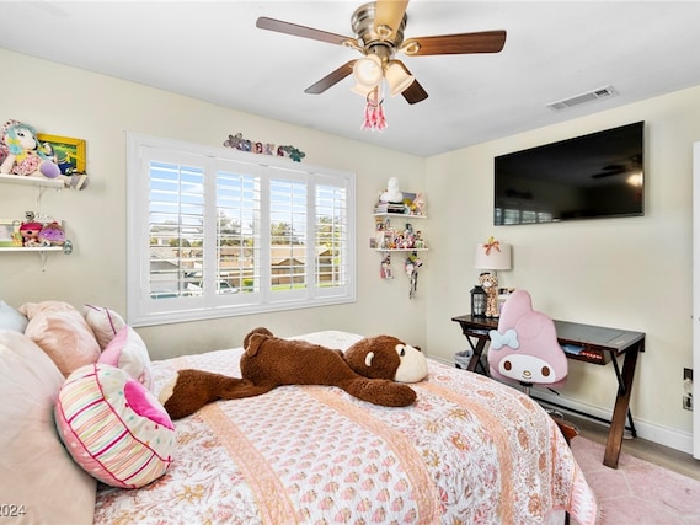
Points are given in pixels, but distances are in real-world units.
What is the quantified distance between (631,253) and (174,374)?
312 cm

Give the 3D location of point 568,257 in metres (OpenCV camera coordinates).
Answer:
(1.83, -0.04, 2.94)

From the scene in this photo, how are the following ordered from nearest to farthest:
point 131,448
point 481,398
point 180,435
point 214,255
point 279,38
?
point 131,448 → point 180,435 → point 481,398 → point 279,38 → point 214,255

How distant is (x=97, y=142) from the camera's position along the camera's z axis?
7.07 feet

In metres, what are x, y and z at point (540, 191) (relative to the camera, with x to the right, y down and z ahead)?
(1.64, -0.61, 3.04)

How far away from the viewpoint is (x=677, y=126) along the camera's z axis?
94.6 inches

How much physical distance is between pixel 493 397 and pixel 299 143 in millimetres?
2464

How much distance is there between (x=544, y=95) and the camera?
2.44 meters

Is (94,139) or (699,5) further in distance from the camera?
(94,139)

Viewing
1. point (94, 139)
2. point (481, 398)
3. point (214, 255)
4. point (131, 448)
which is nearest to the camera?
point (131, 448)

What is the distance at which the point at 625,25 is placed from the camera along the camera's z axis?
1.69 meters

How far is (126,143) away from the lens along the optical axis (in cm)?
225

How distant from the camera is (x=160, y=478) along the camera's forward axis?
0.95m

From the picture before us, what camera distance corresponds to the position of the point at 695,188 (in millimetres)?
2228

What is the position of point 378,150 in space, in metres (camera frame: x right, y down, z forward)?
(0.29, -1.14, 3.60)

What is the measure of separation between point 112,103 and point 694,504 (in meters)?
4.02

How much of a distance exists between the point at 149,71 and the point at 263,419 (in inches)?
84.1

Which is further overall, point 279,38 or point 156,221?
point 156,221

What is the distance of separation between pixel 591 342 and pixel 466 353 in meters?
1.26

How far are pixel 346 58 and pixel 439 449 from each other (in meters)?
1.99

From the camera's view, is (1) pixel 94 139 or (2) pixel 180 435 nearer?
(2) pixel 180 435

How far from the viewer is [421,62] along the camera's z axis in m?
2.01

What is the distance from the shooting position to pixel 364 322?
11.5 feet
